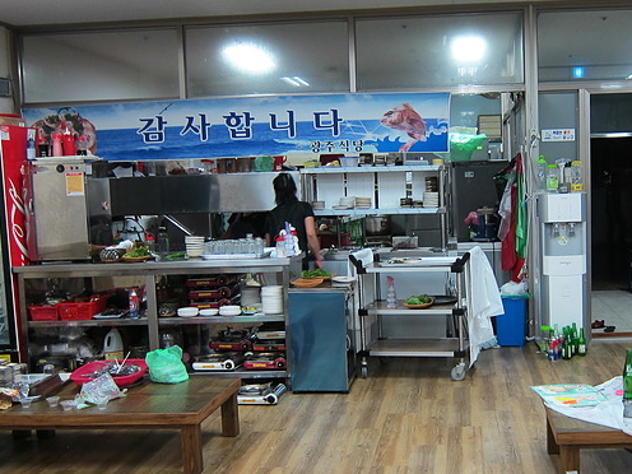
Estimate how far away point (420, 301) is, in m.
6.094
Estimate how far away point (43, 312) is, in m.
6.000
